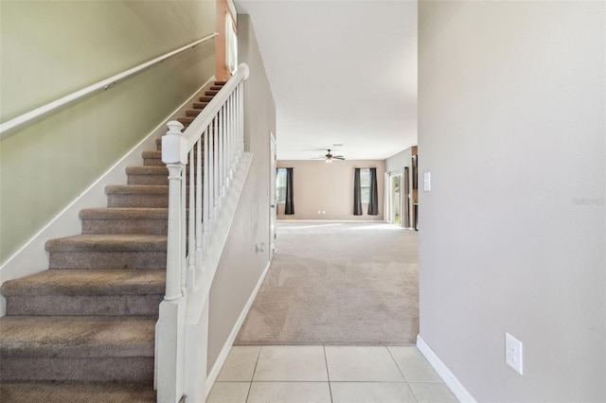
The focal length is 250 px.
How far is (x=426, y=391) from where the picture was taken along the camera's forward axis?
1.31 metres

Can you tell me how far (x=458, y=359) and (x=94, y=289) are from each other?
6.22 feet

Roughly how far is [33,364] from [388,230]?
7.52 metres

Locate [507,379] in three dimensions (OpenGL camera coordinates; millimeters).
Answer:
(798, -698, -984)

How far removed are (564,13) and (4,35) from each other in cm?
244

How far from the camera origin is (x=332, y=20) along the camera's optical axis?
2268mm

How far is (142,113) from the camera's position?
2449 millimetres

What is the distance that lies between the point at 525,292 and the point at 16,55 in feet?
8.71

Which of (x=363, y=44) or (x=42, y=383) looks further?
(x=363, y=44)

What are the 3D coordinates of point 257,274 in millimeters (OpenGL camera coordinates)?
(-484, -773, -2650)

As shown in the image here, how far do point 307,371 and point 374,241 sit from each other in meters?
4.49

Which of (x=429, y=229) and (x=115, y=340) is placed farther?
(x=429, y=229)

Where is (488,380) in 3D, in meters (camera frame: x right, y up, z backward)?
(0.79, -0.77, -1.08)

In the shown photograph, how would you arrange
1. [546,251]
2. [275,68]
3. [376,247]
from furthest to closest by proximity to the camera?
[376,247], [275,68], [546,251]

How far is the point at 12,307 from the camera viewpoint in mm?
1307

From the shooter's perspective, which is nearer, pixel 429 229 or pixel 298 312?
pixel 429 229

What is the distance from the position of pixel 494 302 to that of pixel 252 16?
2.71 meters

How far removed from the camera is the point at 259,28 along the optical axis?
2412 mm

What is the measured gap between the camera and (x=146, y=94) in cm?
248

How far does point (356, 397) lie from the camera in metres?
1.26

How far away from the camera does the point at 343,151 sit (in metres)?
8.62

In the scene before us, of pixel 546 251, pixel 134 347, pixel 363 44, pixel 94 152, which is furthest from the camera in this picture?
pixel 363 44

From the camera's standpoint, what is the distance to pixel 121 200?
78.8 inches
